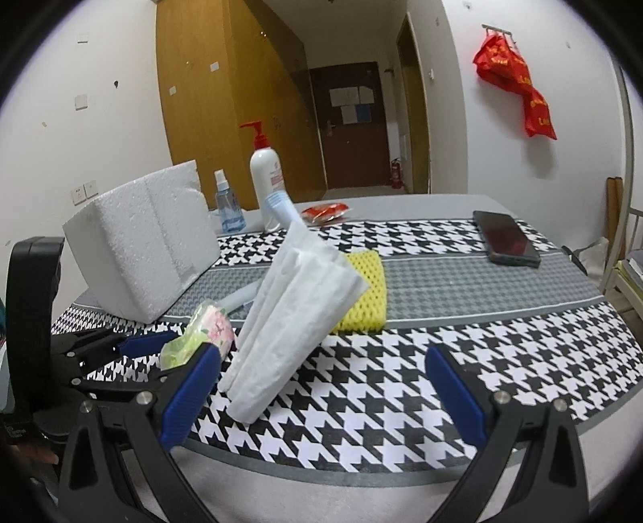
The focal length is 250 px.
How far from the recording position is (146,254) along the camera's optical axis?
22.8 cm

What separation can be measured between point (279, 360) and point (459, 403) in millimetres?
96

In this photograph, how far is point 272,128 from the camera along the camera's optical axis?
1.72m

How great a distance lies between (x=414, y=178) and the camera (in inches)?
99.62

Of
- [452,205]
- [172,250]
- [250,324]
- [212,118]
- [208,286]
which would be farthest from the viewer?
[212,118]

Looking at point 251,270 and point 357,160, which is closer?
point 251,270

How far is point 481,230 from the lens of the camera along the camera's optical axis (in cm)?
29.8

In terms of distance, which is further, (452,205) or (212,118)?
(212,118)

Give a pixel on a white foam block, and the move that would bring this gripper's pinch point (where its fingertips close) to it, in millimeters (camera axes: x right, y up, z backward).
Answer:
(145, 237), offset (-202, 77, -96)

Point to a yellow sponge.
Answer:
(368,294)

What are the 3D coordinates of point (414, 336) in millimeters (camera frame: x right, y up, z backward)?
(73, -50, -182)

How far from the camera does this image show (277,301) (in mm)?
161

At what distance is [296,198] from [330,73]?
2.34m

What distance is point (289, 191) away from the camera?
2.13 meters

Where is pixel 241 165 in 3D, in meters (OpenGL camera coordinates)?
(-0.498, 0.668, -1.360)

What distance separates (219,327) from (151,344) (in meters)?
0.07

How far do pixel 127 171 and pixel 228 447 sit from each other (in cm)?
157.0

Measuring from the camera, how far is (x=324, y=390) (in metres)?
0.15

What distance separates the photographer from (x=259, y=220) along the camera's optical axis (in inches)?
19.93
